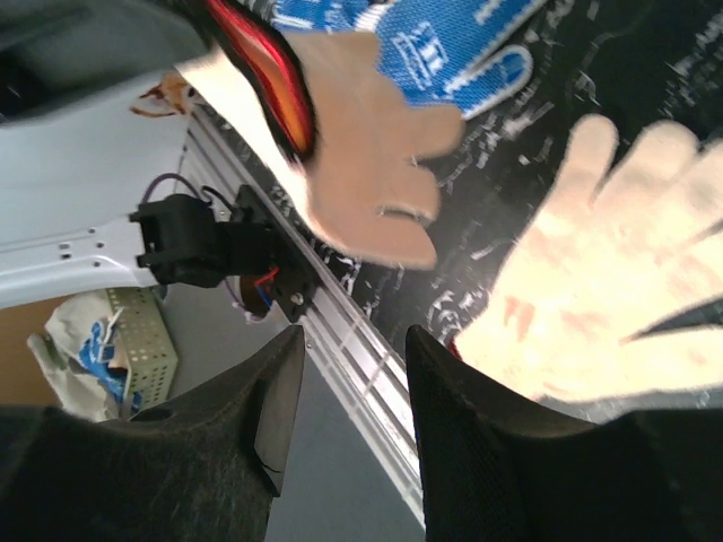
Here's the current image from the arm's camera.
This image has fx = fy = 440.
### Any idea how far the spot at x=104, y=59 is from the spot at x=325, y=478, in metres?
Around 0.444m

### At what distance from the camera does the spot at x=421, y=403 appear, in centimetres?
Around 10.9cm

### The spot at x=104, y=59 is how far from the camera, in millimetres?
Around 142mm

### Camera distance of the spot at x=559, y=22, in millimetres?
Around 284mm

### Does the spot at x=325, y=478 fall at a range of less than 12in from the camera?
No

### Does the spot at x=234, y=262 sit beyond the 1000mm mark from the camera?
No

